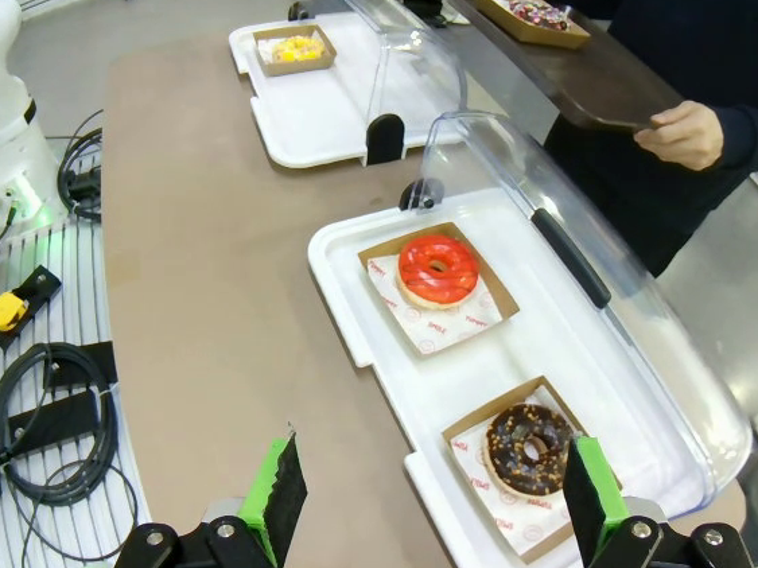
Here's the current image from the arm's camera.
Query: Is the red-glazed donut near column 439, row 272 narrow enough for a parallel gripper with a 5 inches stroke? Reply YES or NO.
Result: YES
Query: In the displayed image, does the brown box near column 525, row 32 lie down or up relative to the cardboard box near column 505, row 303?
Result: Up
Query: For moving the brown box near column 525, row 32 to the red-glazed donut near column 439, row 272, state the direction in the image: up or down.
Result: Down
